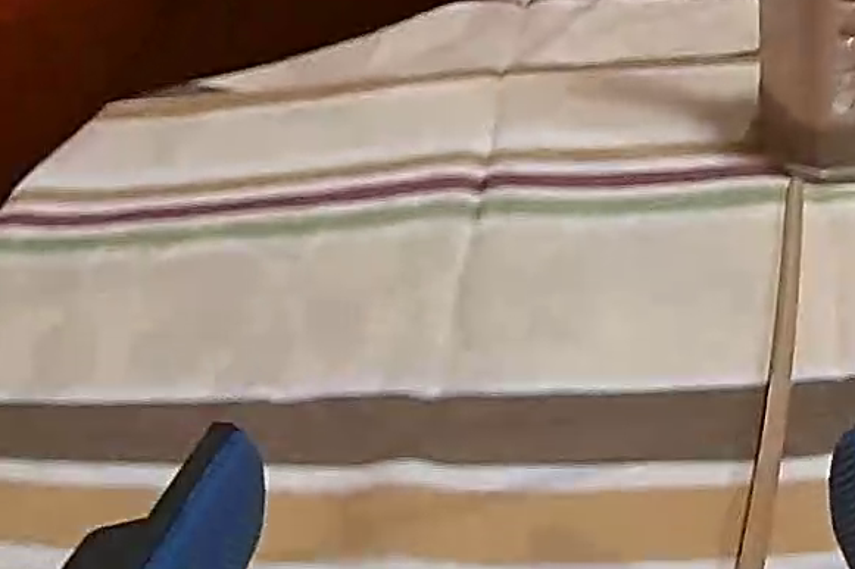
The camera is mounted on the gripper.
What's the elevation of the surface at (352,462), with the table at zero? 0.0cm.
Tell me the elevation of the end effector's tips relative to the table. 8.4cm.
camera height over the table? 18.1cm.
